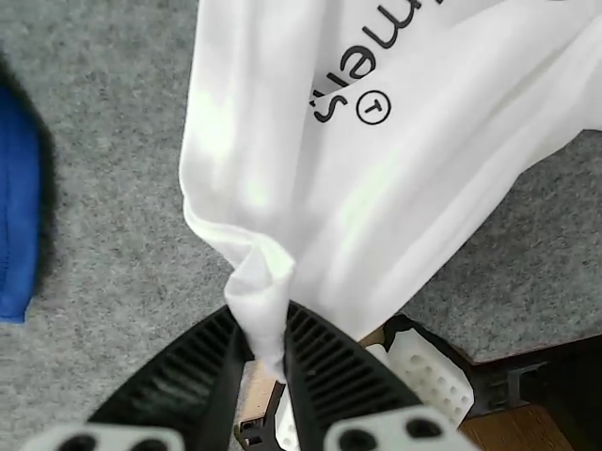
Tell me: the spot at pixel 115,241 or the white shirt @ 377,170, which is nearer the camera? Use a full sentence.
Of the spot at pixel 115,241 and the white shirt @ 377,170, nearest the camera position is the white shirt @ 377,170.
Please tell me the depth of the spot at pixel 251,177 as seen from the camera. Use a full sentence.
The depth of the spot at pixel 251,177 is 6.0 inches.
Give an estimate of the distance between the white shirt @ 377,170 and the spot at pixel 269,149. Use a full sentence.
The direct distance between the white shirt @ 377,170 and the spot at pixel 269,149 works out to 1.6 inches.
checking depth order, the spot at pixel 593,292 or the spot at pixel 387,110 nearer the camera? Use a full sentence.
Between the spot at pixel 593,292 and the spot at pixel 387,110, the one closer to the camera is the spot at pixel 387,110.
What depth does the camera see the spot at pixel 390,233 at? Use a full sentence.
The depth of the spot at pixel 390,233 is 6.5 inches.
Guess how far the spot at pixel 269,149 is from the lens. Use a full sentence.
The distance from the camera to the spot at pixel 269,149 is 5.9 inches.
